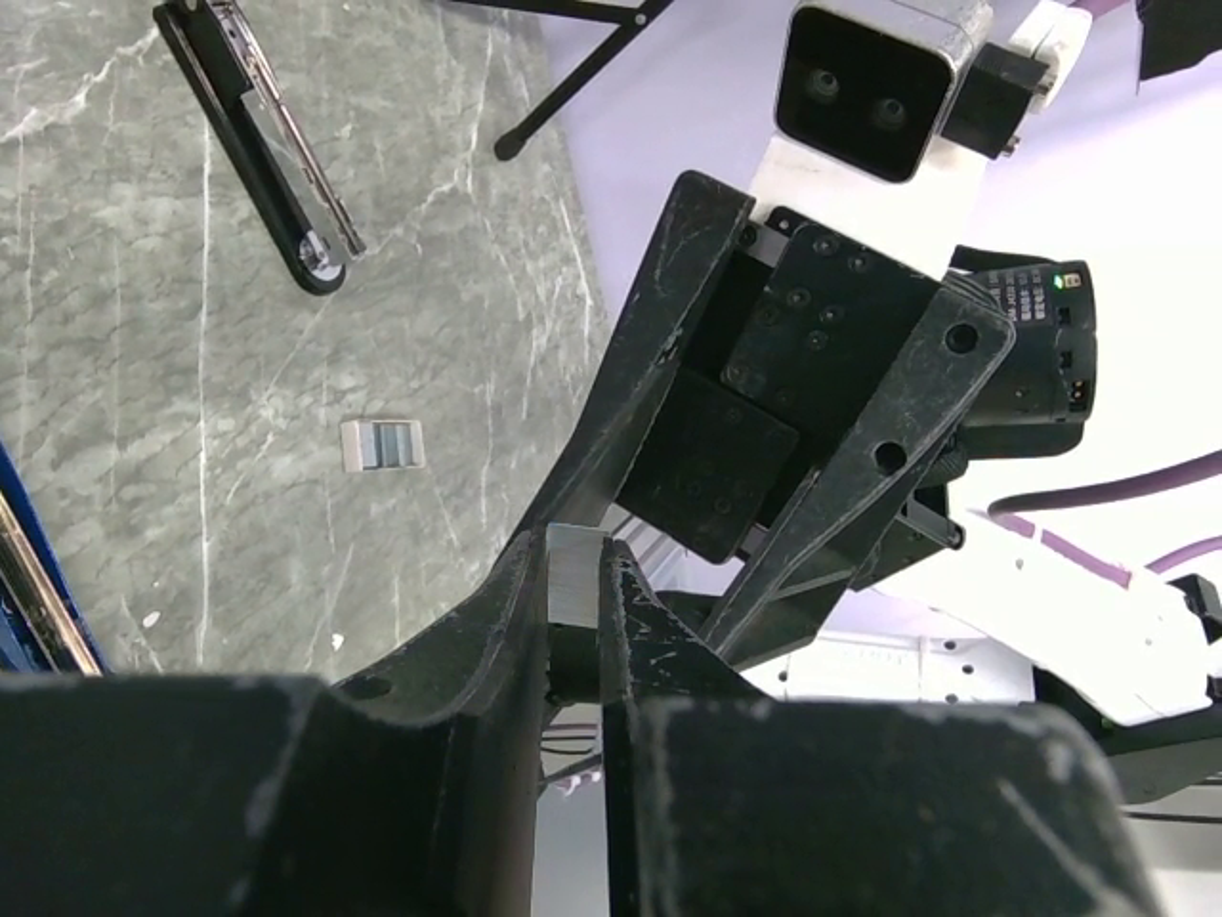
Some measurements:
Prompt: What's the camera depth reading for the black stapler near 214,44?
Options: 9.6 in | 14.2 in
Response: 14.2 in

